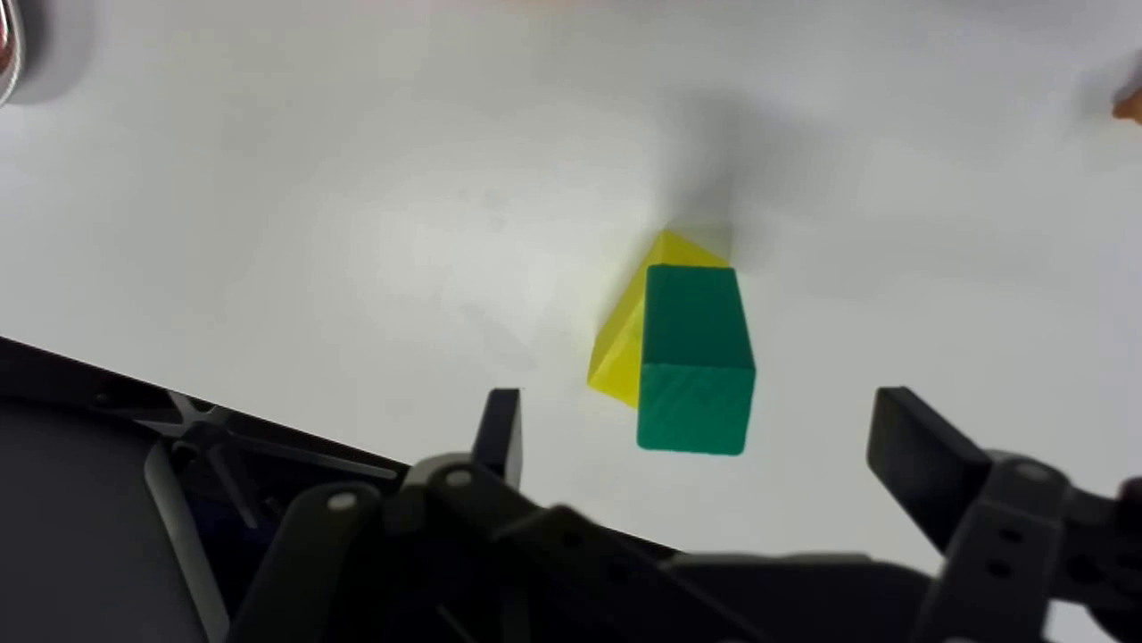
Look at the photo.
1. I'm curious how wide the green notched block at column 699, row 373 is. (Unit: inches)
1.1 inches
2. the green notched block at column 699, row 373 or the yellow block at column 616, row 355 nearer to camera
the green notched block
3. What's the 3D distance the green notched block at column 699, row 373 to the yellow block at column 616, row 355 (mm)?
73 millimeters
